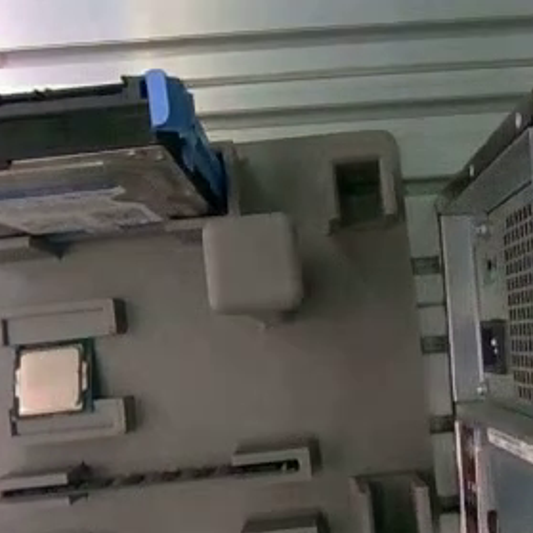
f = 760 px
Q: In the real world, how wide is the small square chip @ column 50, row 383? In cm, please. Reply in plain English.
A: The real width of the small square chip @ column 50, row 383 is roughly 3.3 centimetres.
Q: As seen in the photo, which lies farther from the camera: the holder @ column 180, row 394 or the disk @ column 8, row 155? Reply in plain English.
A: Of the holder @ column 180, row 394 and the disk @ column 8, row 155, the one sitting further away is the holder.
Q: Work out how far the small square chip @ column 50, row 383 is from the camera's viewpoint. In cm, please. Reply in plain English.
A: The small square chip @ column 50, row 383 has a depth from the camera of 35.6 centimetres.
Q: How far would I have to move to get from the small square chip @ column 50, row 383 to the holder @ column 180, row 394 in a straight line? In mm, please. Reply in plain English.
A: The direct distance between the small square chip @ column 50, row 383 and the holder @ column 180, row 394 works out to 61 millimetres.
